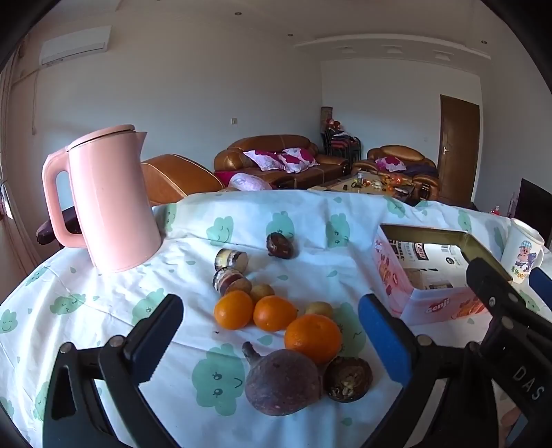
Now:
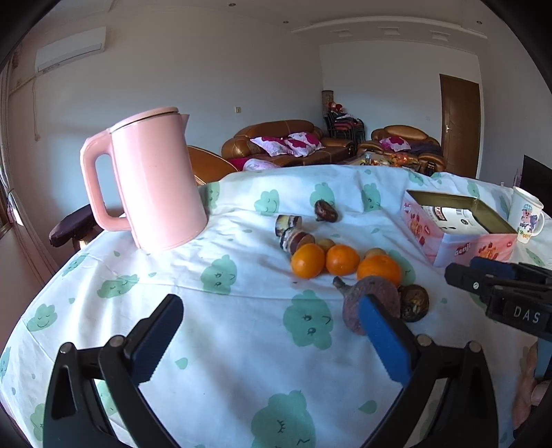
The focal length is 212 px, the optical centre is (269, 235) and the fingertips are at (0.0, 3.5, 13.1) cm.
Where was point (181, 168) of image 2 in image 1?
[132, 190]
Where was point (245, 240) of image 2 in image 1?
[185, 273]
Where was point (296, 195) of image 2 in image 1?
[251, 224]
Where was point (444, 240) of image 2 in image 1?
[412, 296]
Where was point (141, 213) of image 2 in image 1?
[94, 233]
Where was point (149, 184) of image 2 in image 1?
[99, 206]
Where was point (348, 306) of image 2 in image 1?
[248, 382]
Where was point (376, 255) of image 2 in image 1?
[313, 315]
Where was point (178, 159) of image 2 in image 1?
[129, 180]
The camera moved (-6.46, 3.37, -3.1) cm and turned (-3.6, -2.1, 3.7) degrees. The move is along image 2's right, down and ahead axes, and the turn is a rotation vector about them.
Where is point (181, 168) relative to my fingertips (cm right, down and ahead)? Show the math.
Match in image 1: (132, 190)
Lens distortion: too large to triangulate
Estimated depth ≈ 29.5 cm
Right of the camera ≈ -13.7 cm
Down from the camera ≈ -10.5 cm
From the fingertips = (right, down, depth) - fingertips = (-13.7, -10.5, 29.5) - (0.0, 3.5, 13.1) = (-13.7, -14.0, 16.4) cm
If I closed now, would that point be between the fingertips? no
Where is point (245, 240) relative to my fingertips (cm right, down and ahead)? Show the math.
Match in image 1: (185, 273)
Lens distortion: too large to triangulate
Estimated depth ≈ 29.7 cm
Right of the camera = (x - centre x) * depth / focal length = (245 - 269) * 29.7 / 212 = -3.4 cm
Down from the camera = (y - centre y) * depth / focal length = (240 - 235) * 29.7 / 212 = 0.7 cm
From the fingertips = (right, down, depth) - fingertips = (-3.4, 0.7, 29.7) - (0.0, 3.5, 13.1) = (-3.4, -2.8, 16.6) cm
If I closed now, would that point be between the fingertips? no
